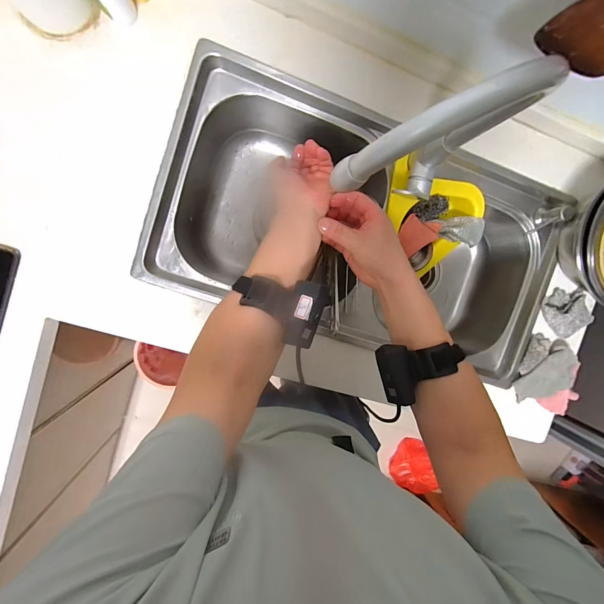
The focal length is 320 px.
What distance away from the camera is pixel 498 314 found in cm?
67.2

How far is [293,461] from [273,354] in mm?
117

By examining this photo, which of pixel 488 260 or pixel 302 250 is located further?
pixel 488 260

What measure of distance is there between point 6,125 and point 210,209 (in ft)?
1.086

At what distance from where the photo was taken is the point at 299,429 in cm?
47.3

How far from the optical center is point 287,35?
52.8 centimetres

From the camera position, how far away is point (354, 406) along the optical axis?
63.6 cm

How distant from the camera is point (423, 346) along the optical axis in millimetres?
372

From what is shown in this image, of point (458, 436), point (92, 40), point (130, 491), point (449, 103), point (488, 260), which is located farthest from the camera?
point (488, 260)

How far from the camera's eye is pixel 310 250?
378mm

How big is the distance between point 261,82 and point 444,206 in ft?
1.277

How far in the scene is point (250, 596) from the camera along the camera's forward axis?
6.78 inches

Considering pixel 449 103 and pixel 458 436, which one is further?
pixel 458 436

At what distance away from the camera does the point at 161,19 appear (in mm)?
503

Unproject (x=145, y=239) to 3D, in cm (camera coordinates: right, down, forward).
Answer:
(-25.6, -10.2, 53.3)

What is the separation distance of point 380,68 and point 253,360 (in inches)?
20.84

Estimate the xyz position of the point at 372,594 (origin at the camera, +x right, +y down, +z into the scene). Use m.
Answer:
(0.043, 0.177, 0.196)

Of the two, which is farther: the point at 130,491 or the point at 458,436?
the point at 458,436

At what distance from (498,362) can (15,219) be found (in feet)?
2.956

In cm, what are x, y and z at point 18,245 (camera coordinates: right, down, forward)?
(-44.7, -8.9, 51.9)

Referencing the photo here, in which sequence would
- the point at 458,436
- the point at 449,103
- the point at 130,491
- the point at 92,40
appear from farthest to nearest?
1. the point at 92,40
2. the point at 458,436
3. the point at 449,103
4. the point at 130,491

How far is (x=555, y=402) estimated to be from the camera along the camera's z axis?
2.105 ft

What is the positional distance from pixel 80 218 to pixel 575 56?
2.311 feet
